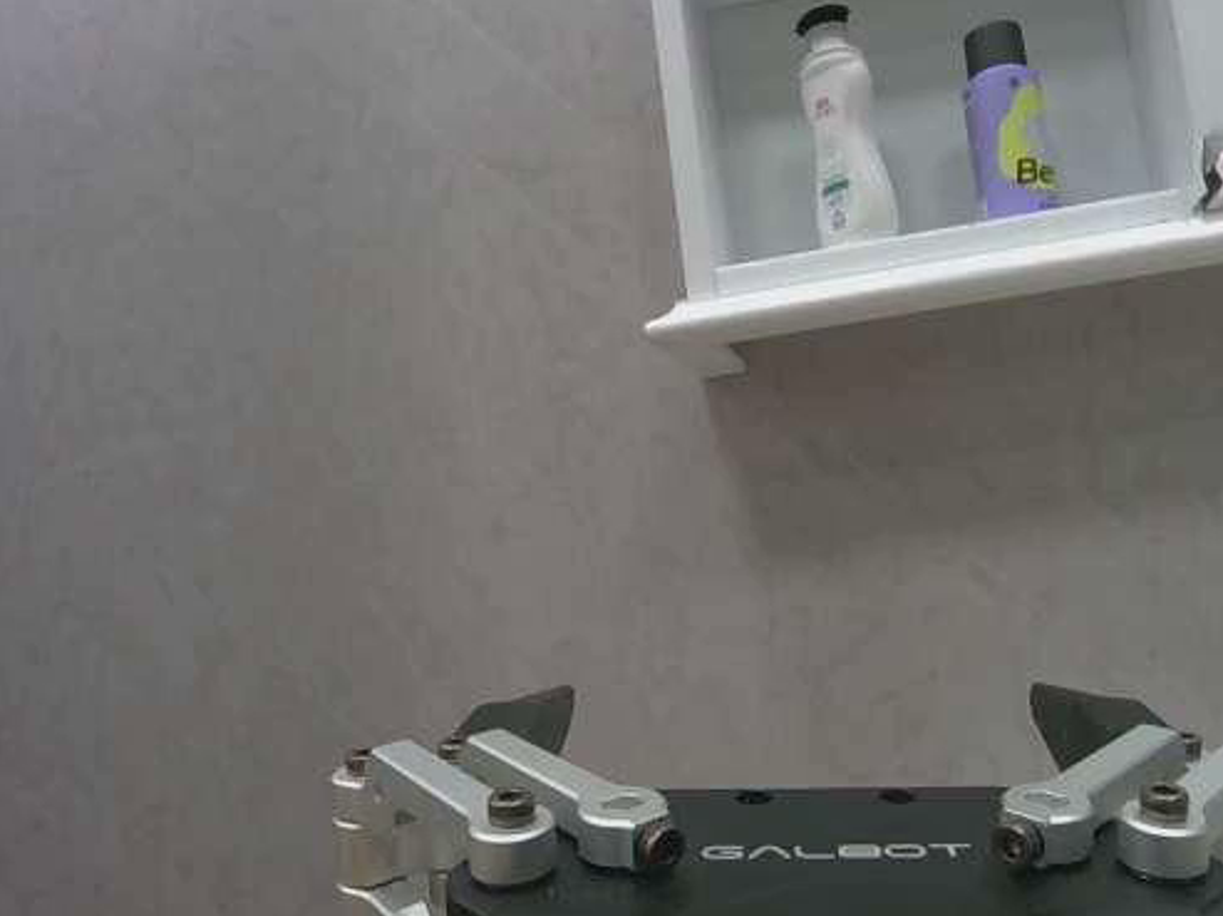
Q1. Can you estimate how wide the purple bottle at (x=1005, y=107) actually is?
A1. Looks like 40 millimetres.

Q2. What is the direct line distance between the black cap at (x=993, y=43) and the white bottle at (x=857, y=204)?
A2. Just about 117 millimetres.

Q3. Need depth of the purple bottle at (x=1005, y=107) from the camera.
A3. Maybe 532 millimetres.

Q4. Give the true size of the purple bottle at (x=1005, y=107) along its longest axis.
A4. Roughly 109 millimetres at its longest.

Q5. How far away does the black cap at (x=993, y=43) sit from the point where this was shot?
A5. Roughly 536 millimetres.

